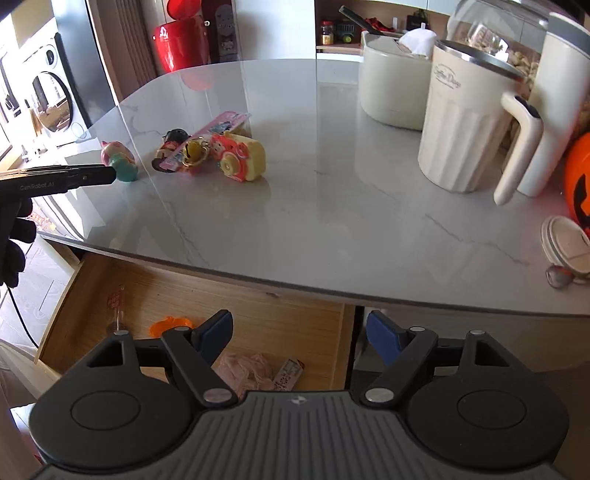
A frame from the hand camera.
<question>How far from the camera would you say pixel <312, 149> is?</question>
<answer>Roughly 11.8 in.</answer>
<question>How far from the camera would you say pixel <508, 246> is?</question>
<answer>Roughly 8.2 in.</answer>
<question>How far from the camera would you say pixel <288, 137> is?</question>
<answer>Roughly 12.5 in.</answer>
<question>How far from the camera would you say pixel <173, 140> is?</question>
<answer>Roughly 11.2 in.</answer>
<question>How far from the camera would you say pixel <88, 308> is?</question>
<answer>Roughly 13.7 in.</answer>
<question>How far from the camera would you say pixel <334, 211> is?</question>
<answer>Roughly 9.4 in.</answer>
